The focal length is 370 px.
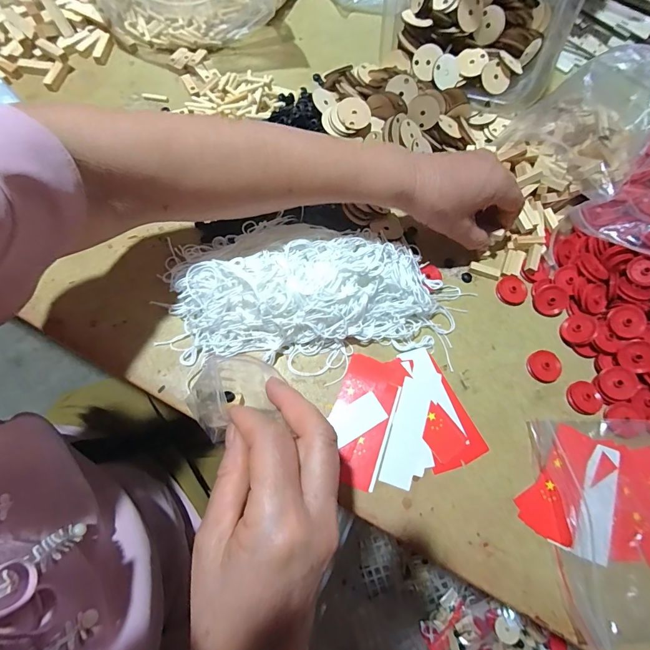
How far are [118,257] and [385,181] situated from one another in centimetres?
26.3

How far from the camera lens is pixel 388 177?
279 millimetres

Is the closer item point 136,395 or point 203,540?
point 203,540

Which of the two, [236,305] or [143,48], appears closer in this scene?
[236,305]

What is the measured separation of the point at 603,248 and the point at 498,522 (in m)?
0.274

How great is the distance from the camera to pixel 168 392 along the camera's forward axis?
318 millimetres

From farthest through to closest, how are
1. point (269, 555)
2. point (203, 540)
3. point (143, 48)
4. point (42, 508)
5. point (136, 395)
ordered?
point (136, 395), point (143, 48), point (42, 508), point (203, 540), point (269, 555)

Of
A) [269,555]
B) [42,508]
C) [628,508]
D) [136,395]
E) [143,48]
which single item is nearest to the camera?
[269,555]

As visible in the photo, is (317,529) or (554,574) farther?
(554,574)

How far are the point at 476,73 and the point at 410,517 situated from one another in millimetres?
465

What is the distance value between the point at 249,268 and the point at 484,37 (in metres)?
0.388

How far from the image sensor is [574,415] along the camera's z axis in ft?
1.071

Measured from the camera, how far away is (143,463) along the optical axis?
45.4 cm

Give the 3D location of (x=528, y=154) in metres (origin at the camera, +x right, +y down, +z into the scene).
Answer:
(0.213, -0.178, 0.387)

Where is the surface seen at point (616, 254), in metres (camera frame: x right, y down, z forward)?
(0.278, -0.067, 0.353)

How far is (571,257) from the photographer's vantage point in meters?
0.371

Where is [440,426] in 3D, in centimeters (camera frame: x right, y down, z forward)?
(9.9, 8.7, 31.5)

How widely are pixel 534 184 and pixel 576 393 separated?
0.211m

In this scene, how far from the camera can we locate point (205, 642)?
0.160 meters

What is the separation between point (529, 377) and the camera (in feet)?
1.112

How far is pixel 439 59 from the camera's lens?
1.330ft

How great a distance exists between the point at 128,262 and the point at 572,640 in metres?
0.476

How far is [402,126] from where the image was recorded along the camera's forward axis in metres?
0.385
